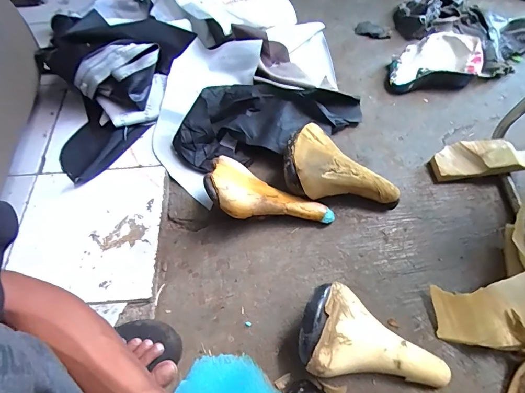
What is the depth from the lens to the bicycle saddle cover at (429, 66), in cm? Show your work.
Edges: (388, 67), (483, 58)
Actual size across the view: about 24.0 cm
Apparent size = sqrt((483 - 388)^2 + (67 - 58)^2) = 95 px
Focal length: about 340 px
Depth = focal length * actual size / apparent size = 340 * 24.0 / 95 = 85.9 cm
